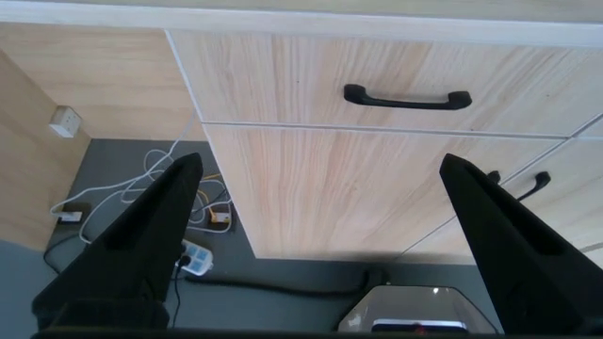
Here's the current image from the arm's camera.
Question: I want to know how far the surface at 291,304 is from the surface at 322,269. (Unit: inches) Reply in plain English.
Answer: It's about 5.5 inches.

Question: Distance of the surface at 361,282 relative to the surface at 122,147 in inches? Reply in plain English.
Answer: I get 36.6 inches.

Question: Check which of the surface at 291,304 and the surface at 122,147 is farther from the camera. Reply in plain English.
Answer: The surface at 122,147 is the more distant one.

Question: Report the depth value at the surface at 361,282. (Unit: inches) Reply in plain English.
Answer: That's 38.7 inches.

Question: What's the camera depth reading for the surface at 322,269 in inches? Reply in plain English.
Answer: Depth: 38.9 inches.

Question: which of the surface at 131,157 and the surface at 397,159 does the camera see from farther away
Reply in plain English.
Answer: The surface at 131,157 is farther.

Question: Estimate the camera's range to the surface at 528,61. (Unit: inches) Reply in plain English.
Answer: Depth: 10.9 inches.

